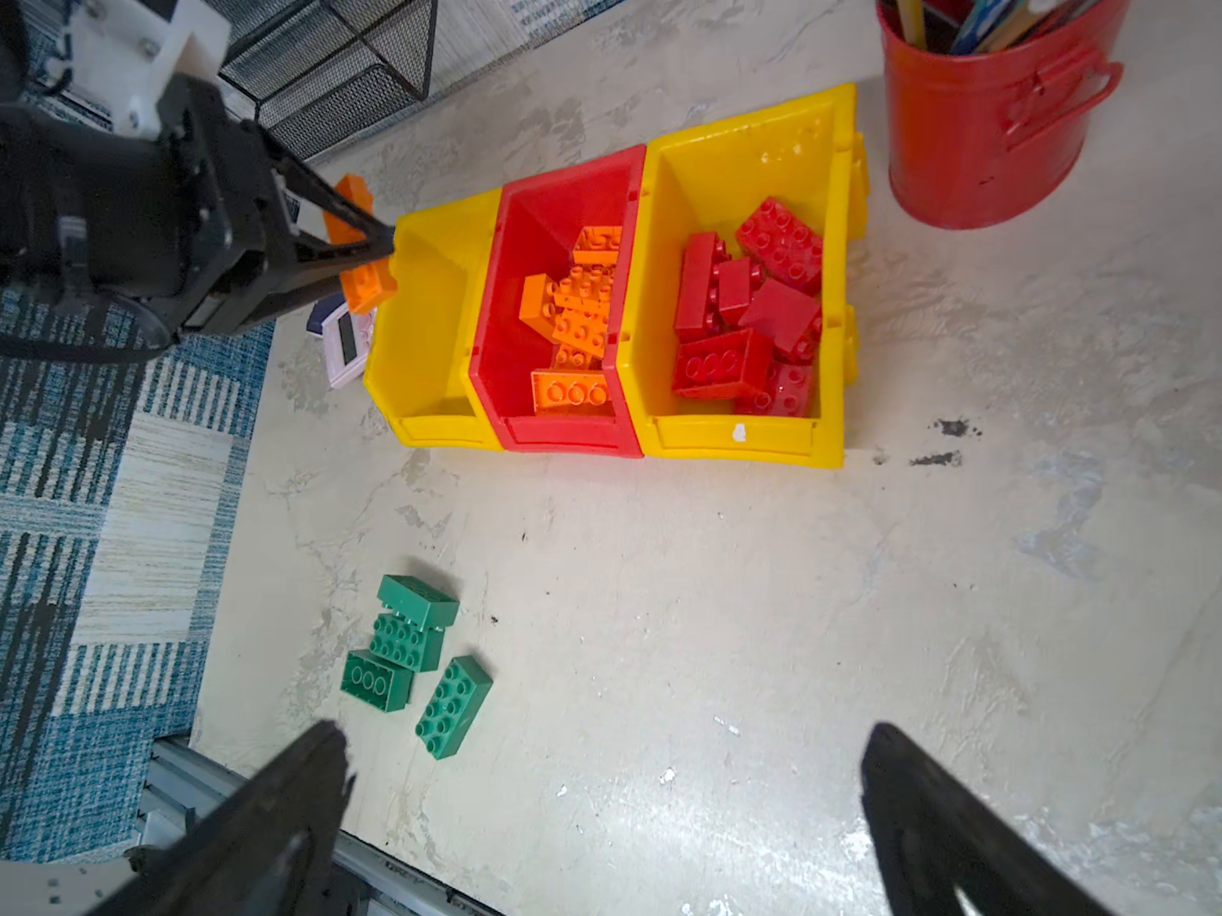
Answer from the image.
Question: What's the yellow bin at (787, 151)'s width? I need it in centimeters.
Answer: ~12.0 centimeters.

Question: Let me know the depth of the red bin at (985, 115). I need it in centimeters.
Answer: ~23.1 centimeters.

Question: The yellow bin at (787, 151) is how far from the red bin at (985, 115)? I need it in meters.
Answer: ~0.102 meters.

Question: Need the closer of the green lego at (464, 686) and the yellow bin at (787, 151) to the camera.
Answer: The yellow bin.

